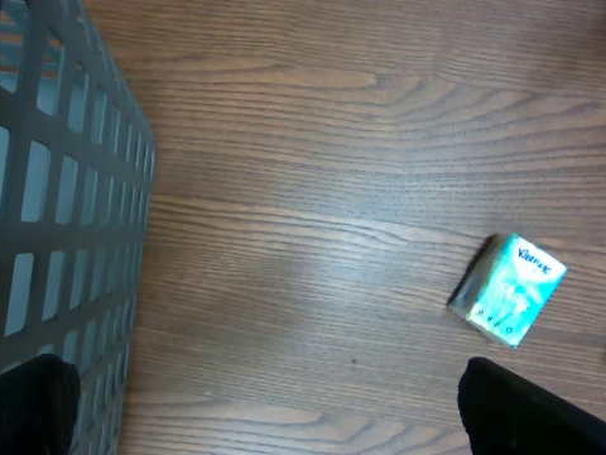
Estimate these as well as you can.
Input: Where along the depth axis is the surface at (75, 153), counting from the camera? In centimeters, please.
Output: 15.0 cm.
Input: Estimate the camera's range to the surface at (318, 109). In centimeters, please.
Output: 34.6 cm.
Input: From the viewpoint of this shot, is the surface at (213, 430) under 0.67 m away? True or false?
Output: True.
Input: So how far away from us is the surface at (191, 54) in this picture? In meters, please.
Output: 0.339 m.
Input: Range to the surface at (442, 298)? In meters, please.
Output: 0.348 m.
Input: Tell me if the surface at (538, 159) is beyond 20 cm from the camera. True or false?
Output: True.
